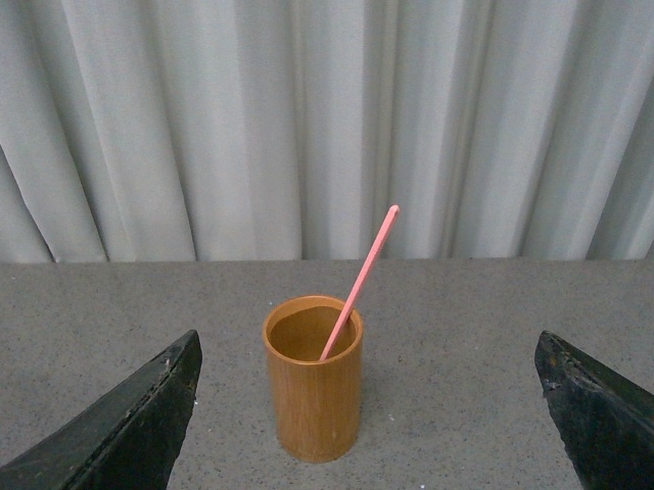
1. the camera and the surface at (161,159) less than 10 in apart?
no
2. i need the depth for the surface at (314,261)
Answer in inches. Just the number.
25.4
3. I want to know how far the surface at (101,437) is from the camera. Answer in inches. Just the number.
2.6
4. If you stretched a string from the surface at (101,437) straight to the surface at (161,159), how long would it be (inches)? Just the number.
21.8
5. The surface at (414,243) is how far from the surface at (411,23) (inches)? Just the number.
12.5
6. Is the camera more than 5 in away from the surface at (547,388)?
no
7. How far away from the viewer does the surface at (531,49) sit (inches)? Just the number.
20.7
